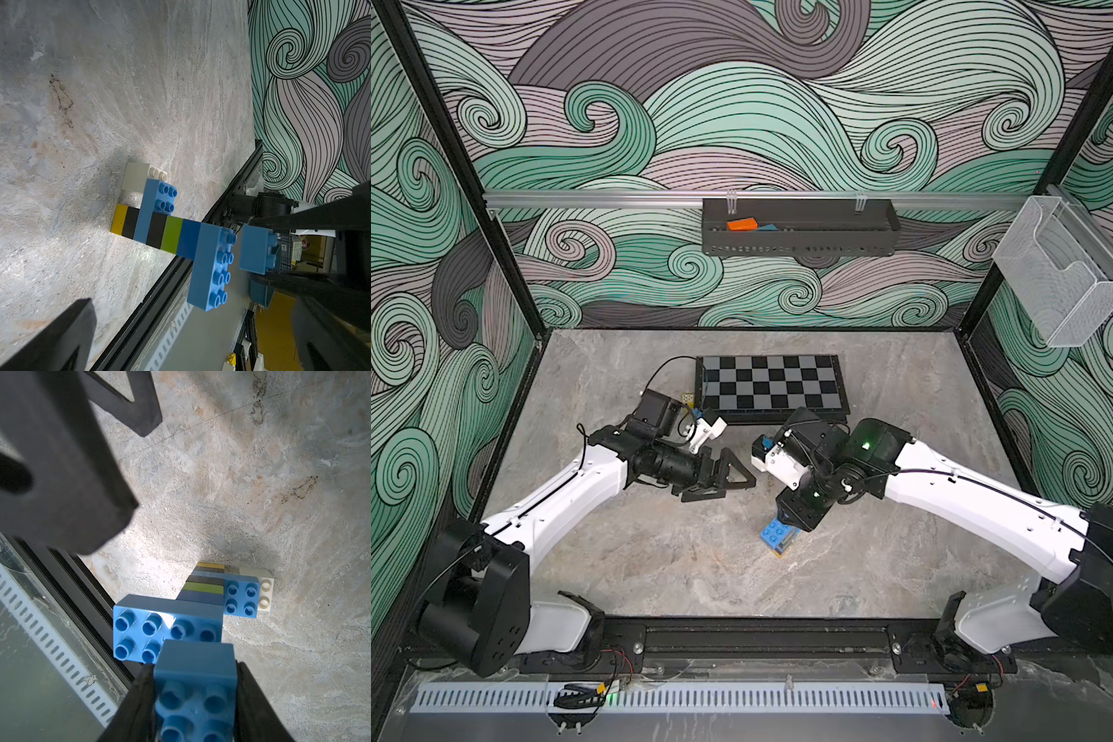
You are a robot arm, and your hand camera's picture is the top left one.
[request] Within 3.1 centimetres, is the end effector aimed at the white leg brick @ (138, 180)? Yes or no?
[reply] no
[request] Please check if the fingers are aligned to the blue square lego brick @ (255, 250) within 3.3 centimetres. Yes or no?
[reply] no
[request] Tell me the gap between the fingertips and the long blue head brick @ (209, 266). No need to be exact. Don't use digits.
[reply] seven centimetres
[request] What's the approach-axis offset to the white leg brick @ (138, 180) from the fingertips? No need to be exact. Don't use digits.
[reply] fifteen centimetres
[request] Would the hand remain short of the blue square lego brick @ (255, 250) following a 3 centimetres forward move along its axis? Yes or no?
[reply] yes
